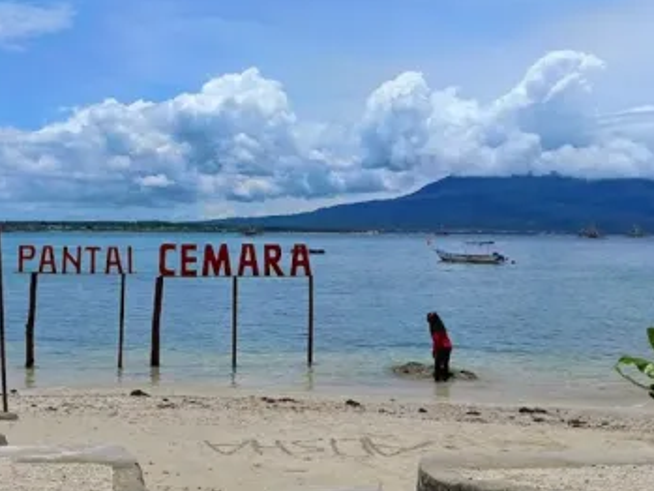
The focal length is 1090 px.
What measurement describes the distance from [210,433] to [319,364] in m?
10.8

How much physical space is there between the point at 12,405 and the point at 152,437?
351 centimetres

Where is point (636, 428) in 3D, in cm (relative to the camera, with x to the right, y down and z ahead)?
(400, 236, 1409)

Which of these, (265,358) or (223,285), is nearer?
(265,358)

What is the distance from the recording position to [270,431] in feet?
41.3

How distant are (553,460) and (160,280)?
15183 mm

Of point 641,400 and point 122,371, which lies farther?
point 122,371

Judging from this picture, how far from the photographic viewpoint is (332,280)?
216ft

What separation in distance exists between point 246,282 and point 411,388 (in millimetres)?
38590

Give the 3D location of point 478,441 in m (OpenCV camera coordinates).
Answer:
(1.72, 2.22, 12.37)

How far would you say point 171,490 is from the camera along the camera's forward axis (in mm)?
9327

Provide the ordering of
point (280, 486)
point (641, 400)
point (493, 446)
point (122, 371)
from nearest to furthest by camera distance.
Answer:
point (280, 486), point (493, 446), point (641, 400), point (122, 371)

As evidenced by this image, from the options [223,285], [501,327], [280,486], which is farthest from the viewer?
[223,285]

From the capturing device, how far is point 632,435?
13234 mm

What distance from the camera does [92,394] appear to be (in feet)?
54.4

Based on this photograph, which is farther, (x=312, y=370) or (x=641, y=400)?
(x=312, y=370)

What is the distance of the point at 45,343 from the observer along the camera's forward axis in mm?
27397

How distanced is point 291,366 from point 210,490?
44.3 ft

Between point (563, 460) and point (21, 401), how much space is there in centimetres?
918

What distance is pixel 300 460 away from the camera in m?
10.9

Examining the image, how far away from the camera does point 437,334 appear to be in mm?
19486

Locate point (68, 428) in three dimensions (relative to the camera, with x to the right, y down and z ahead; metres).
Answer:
(-3.07, 2.17, 12.98)

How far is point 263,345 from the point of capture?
27.4m
